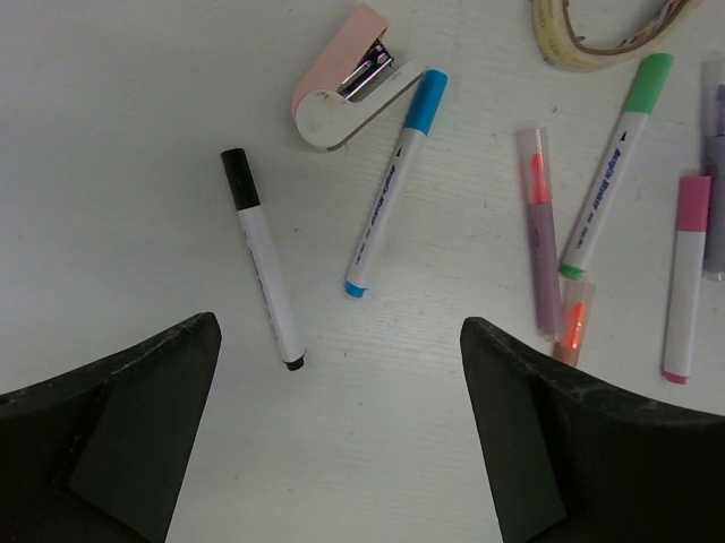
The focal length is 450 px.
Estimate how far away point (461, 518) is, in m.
0.286
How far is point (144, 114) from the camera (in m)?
0.224
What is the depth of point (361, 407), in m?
0.265
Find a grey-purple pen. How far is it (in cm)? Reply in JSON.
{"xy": [532, 136], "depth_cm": 23.1}
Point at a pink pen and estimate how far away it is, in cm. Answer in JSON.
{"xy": [693, 203], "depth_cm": 24.2}
